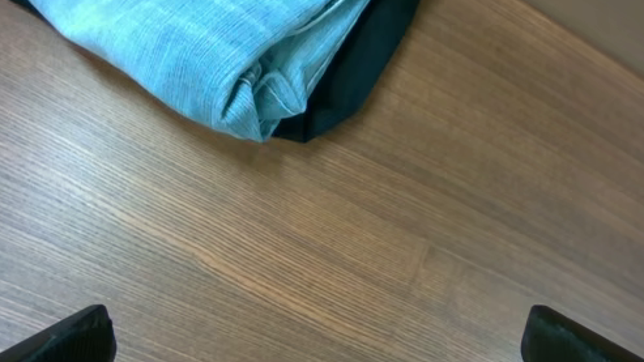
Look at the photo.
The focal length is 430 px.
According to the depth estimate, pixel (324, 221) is 34 centimeters from the camera.
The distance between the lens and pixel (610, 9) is 41 centimeters.
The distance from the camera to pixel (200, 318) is 30 centimeters.
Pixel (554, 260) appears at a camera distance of 38 centimeters.
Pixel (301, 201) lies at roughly 34 centimeters from the camera.
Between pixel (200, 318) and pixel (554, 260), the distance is 31 centimeters.
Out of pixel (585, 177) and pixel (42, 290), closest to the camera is pixel (42, 290).
